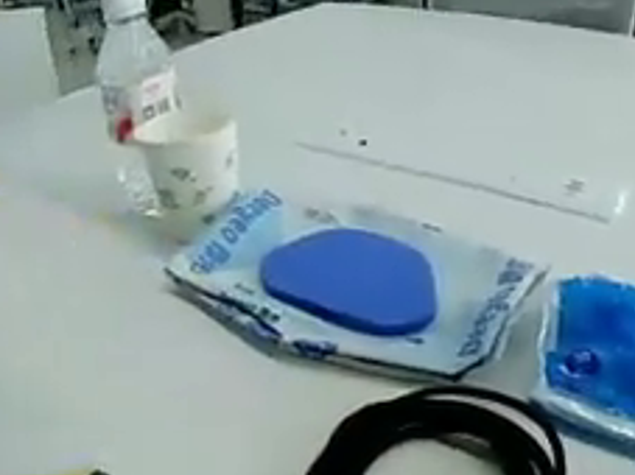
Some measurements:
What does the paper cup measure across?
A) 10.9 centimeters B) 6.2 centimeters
B
